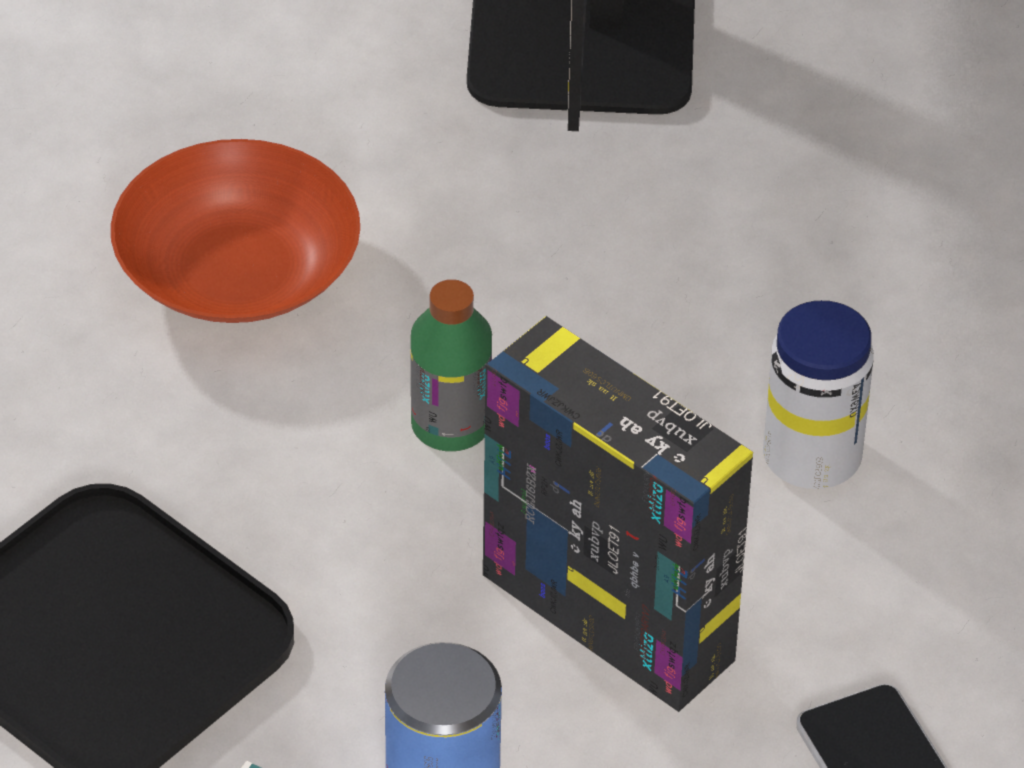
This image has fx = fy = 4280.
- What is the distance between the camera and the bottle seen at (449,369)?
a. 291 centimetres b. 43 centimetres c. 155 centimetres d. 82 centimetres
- a.
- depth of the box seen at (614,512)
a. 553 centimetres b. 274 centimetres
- b.
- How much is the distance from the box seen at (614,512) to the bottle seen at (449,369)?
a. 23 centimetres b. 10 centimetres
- a.
